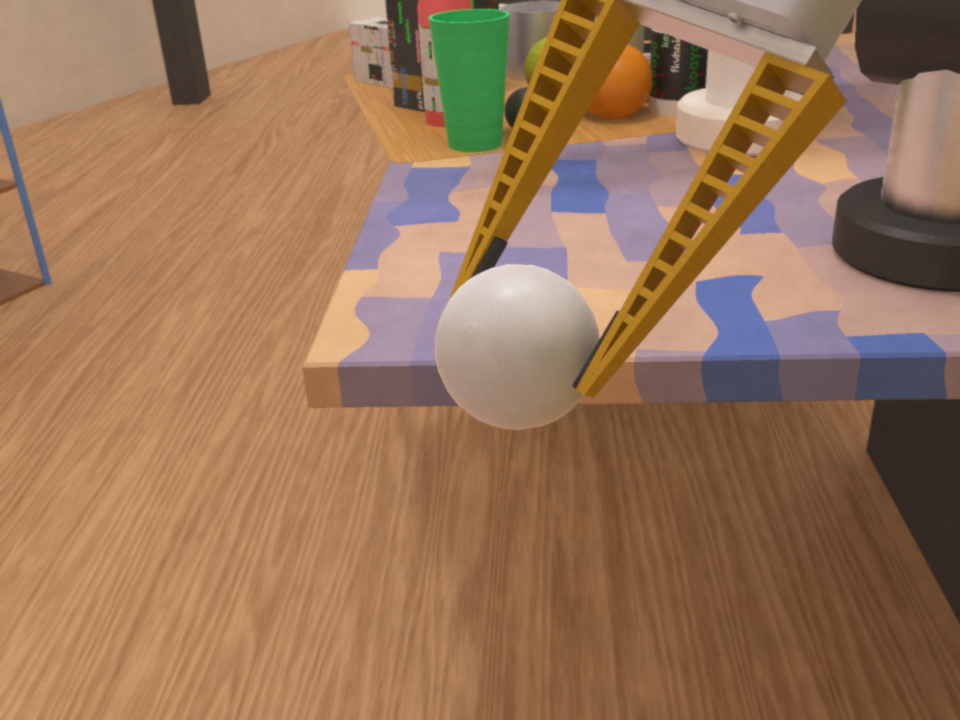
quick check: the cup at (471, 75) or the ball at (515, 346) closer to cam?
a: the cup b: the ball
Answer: b
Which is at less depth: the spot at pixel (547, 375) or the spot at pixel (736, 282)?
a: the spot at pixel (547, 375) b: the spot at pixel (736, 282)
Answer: a
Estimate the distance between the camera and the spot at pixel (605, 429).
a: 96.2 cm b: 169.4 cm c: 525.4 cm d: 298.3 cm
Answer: b
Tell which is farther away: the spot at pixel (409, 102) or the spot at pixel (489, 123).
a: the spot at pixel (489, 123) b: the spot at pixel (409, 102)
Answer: b
